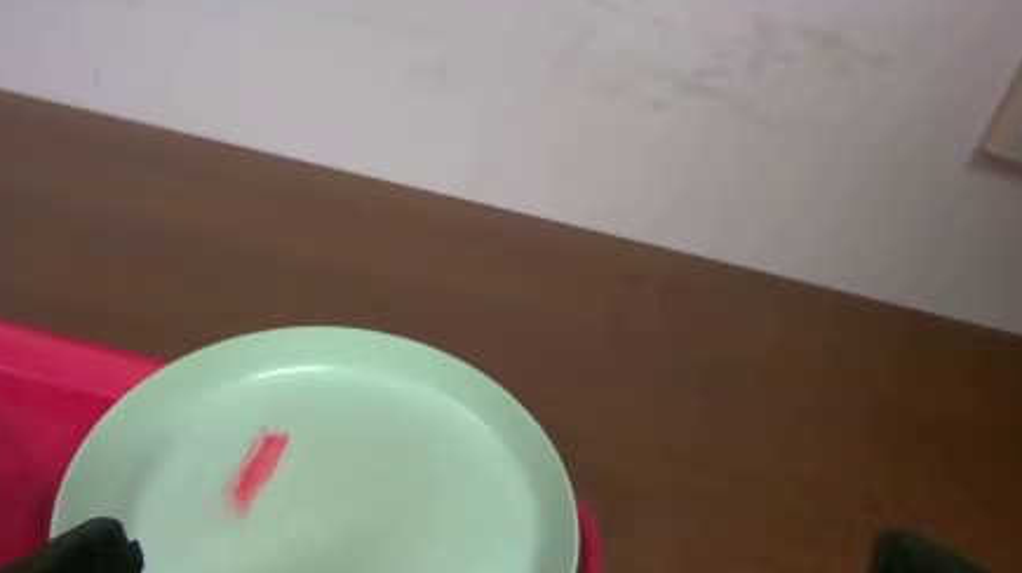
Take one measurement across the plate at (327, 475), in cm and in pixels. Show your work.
Physical size ≈ 18.7 cm
Edges: (55, 517), (574, 517)
Size in the image = 574 − 55 = 519 px
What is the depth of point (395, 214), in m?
0.58
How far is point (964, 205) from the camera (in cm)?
60.7
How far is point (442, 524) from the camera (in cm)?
30.6
